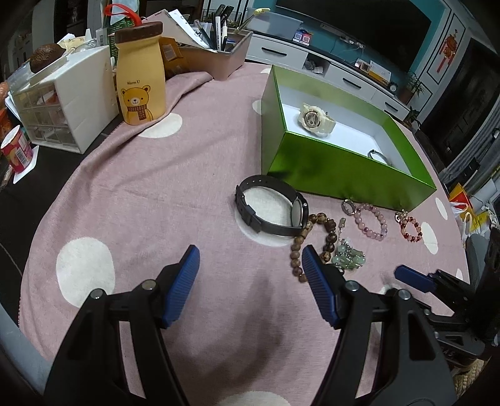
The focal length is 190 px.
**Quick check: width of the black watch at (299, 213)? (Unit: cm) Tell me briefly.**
The black watch at (299, 213) is approximately 6.7 cm in width.

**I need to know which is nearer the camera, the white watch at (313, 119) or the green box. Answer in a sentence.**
Of the white watch at (313, 119) and the green box, the one in front from the camera's view is the green box.

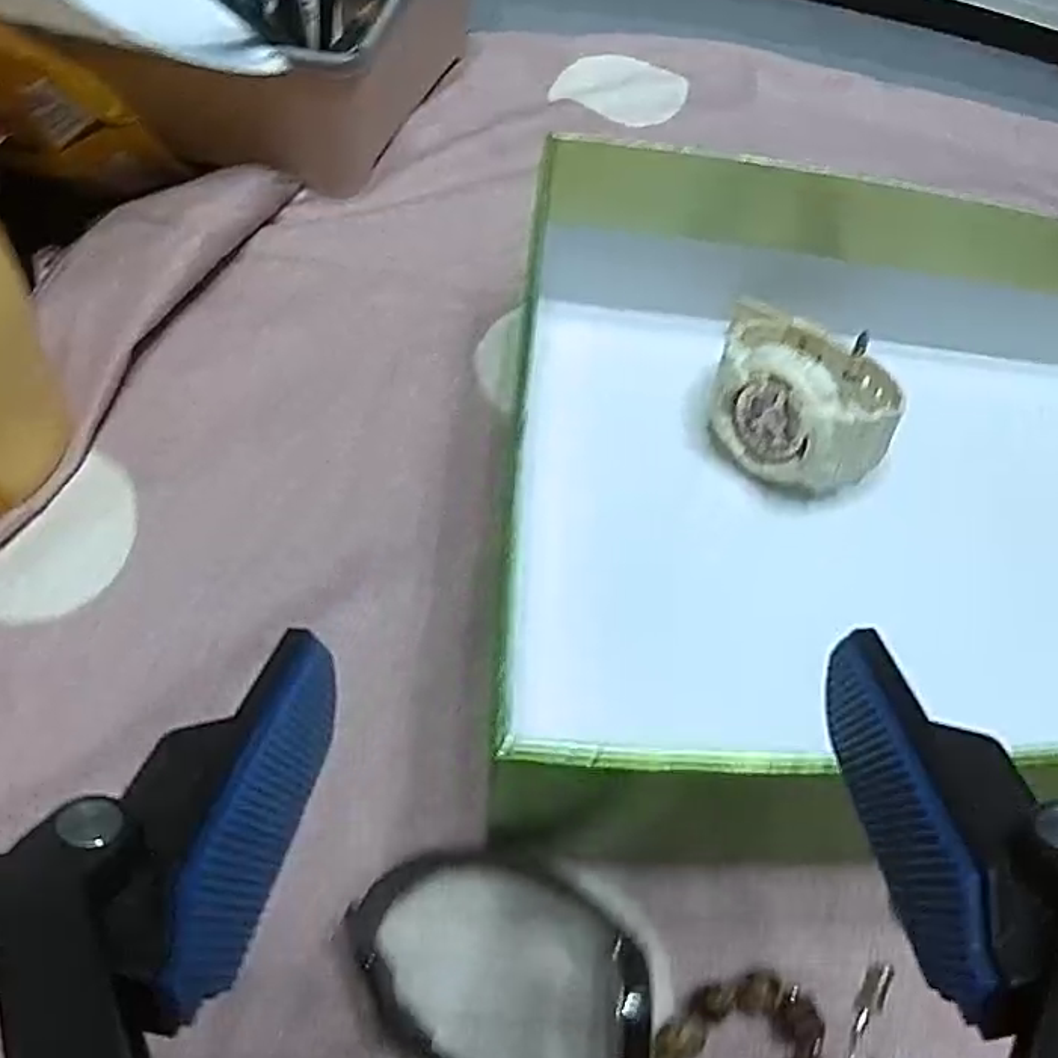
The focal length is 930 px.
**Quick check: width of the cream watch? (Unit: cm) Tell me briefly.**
The cream watch is approximately 5.9 cm in width.

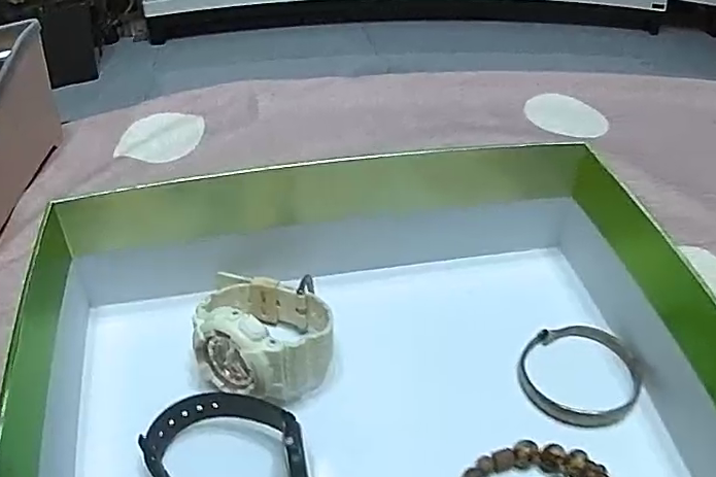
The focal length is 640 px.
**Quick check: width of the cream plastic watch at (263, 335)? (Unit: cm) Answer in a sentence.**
The cream plastic watch at (263, 335) is approximately 6.0 cm in width.

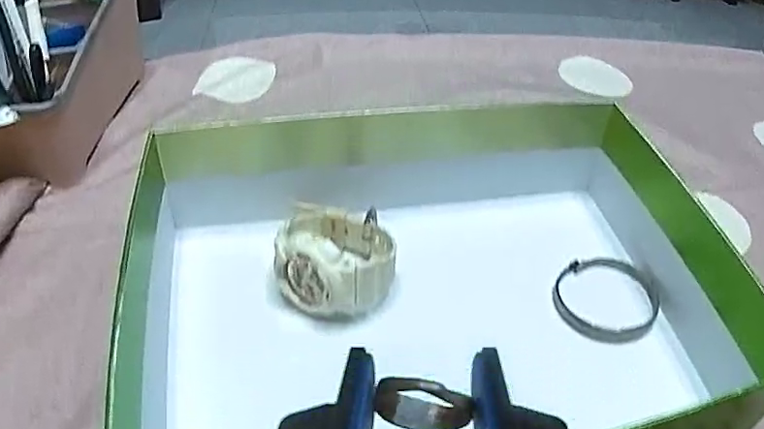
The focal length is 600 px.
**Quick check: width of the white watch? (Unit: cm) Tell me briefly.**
The white watch is approximately 5.9 cm in width.

